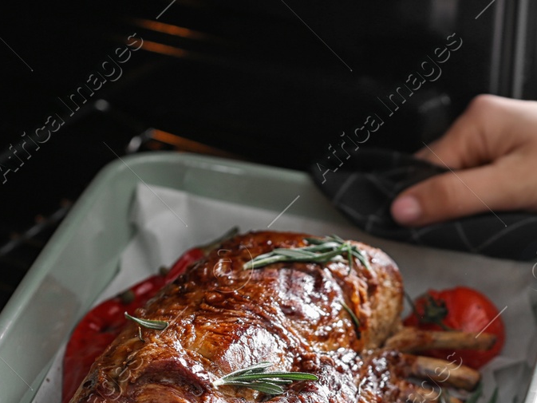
Question: How far back from the lens is the rib bone @ column 439, row 340? Answer in a sentence.
Answer: The estimated depth of the rib bone @ column 439, row 340 from the camera is 1132 mm.

Question: Depth reading at the red pepper @ column 115, row 318? Answer in a sentence.
Answer: The depth of the red pepper @ column 115, row 318 is 1097 mm.

Question: Could you work out the distance between the rib bone @ column 439, row 340 and the red pepper @ column 115, row 318? Answer in a sentence.
Answer: Going straight from the rib bone @ column 439, row 340 to the red pepper @ column 115, row 318 covers 193 mm.

Question: In this picture, how far from the camera is the surface at column 25, row 310? Answer in a sentence.
Answer: In this image, the depth of the surface at column 25, row 310 is roughly 1050 mm.

Question: Give me the depth of the surface at column 320, row 251. Answer in a sentence.
Answer: The surface at column 320, row 251 appears at a camera distance of 1103 mm.

Question: In this image, is the surface at column 435, row 184 over 700 mm away from the camera?
Answer: Yes

